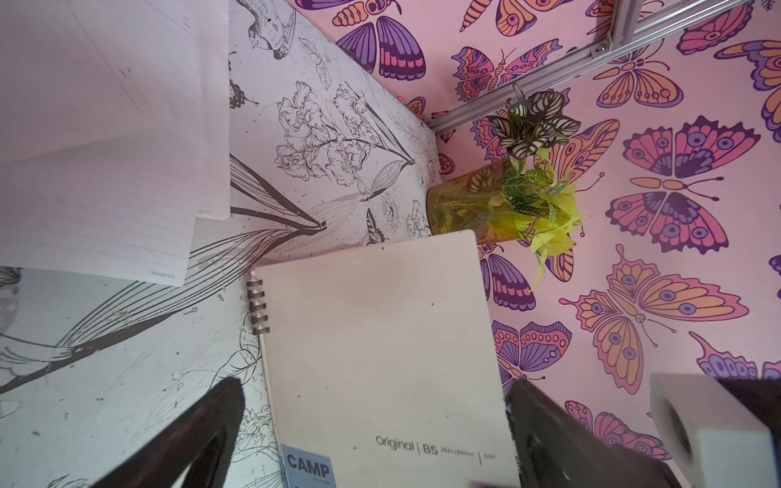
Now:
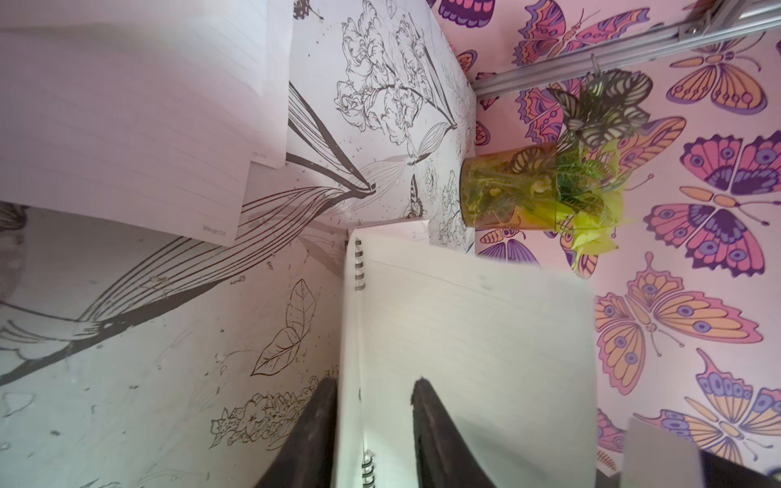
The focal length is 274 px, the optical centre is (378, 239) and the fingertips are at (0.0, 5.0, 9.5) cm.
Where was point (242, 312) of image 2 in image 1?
[195, 338]
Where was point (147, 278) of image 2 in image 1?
[111, 313]
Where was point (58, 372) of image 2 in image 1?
[39, 385]
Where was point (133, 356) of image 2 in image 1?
[99, 373]
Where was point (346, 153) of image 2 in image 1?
[291, 200]
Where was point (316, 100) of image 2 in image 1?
[256, 163]
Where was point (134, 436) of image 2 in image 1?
[100, 440]
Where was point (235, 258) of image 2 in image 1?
[187, 293]
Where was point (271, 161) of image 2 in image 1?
[217, 215]
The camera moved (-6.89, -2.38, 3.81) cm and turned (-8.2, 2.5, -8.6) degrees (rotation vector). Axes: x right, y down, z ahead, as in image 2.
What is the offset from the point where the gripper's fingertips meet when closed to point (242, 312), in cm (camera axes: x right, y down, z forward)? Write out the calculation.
Same point in image 1: (195, 338)
Lens distortion: small
Corrected for the turn = (195, 338) rotated by (8.2, -2.5, 8.6) degrees = (174, 269)
Disparity in x = 174 - 242 = -68 px
Pixels from centre = 174 - 378 = -204 px
Depth = (focal length * move right - pixels from centre * move ahead) / disparity = (274 * (-6.89) - (-204) * 3.81) / (-68) = (-1887.86 - (-777.24)) / (-68) = -1110.62 / (-68) = 16.3 cm
Right of the camera: about -8.1 cm
Down from the camera: about 4.1 cm
Offset = (right, down, depth) - fingertips = (-8.1, 4.1, 16.3) - (0.0, 5.0, 9.5) = (-8.1, -0.9, 6.8) cm
Between the fingers? no
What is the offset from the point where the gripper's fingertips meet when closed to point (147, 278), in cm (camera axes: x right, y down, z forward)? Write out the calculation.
Same point in image 1: (111, 313)
Lens distortion: small
Corrected for the turn = (111, 313) rotated by (8.2, -2.5, 8.6) degrees = (86, 232)
Disparity in x = 86 - 147 = -61 px
Pixels from centre = 86 - 378 = -292 px
Depth = (focal length * move right - pixels from centre * move ahead) / disparity = (274 * (-6.89) - (-292) * 3.81) / (-61) = (-1887.86 - (-1112.52)) / (-61) = -775.34 / (-61) = 12.7 cm
Right of the camera: about -10.6 cm
Down from the camera: about 1.7 cm
Offset = (right, down, depth) - fingertips = (-10.6, 1.7, 12.7) - (0.0, 5.0, 9.5) = (-10.6, -3.3, 3.2) cm
Between the fingers? no
